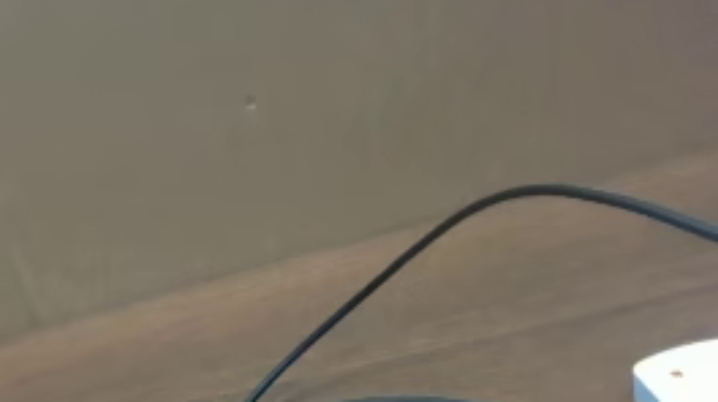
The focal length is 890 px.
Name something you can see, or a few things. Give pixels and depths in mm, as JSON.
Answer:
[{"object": "brown cardboard wall", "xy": [112, 69], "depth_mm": 579}]

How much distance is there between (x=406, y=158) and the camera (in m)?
0.630

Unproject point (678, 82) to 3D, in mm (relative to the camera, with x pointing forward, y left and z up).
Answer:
(642, -200, 73)

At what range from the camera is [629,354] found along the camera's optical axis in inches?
17.65

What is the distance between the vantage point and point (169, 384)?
1.656 ft

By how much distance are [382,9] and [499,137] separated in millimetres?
118

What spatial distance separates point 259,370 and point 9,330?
9.32 inches

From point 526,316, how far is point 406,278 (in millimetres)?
94

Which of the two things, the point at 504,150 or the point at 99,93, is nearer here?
the point at 99,93

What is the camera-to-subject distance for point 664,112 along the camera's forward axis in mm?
648

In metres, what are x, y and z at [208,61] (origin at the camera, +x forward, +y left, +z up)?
(0.588, 0.101, 0.092)

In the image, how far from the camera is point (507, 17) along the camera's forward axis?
611 millimetres

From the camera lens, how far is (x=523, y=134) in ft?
2.091

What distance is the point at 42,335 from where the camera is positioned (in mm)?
610

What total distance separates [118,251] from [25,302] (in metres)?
0.083

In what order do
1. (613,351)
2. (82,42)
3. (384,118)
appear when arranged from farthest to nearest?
(384,118), (82,42), (613,351)

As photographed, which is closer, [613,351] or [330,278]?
[613,351]

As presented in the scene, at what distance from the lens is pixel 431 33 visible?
1.990ft
